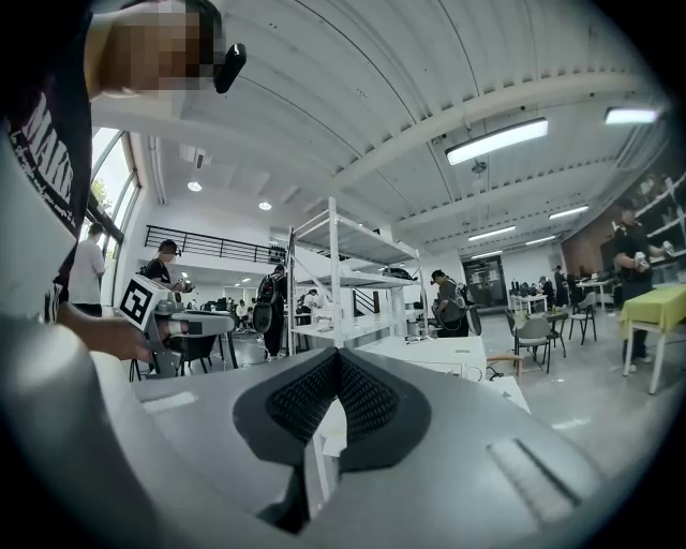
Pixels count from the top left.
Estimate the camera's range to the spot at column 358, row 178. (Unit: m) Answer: about 1.88 m
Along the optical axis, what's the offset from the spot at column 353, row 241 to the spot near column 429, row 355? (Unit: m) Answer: about -1.24 m
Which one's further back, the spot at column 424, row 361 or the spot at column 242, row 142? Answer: the spot at column 242, row 142
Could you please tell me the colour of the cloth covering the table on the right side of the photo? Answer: Yellow-green
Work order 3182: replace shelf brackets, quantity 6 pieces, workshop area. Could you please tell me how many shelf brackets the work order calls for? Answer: 6 pieces
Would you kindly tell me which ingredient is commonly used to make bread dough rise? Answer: Yeast
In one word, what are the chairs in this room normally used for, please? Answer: Sitting
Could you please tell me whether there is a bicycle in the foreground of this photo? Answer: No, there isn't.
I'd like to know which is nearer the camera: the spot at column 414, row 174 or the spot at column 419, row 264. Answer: the spot at column 414, row 174
